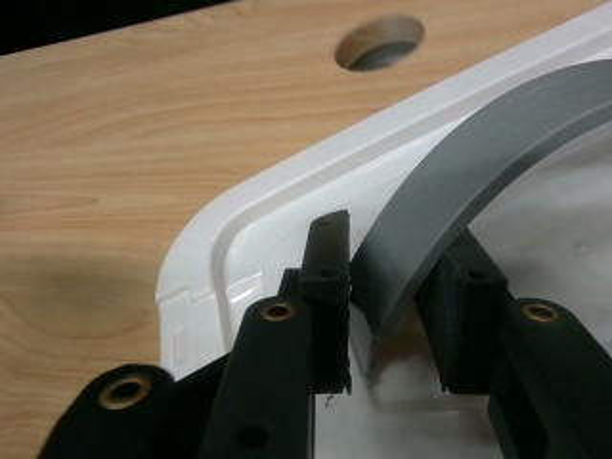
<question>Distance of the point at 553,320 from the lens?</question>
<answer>about 6.7 centimeters</answer>
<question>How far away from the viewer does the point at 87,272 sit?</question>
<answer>about 20.3 centimeters</answer>
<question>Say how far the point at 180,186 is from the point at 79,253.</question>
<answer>about 5.9 centimeters</answer>
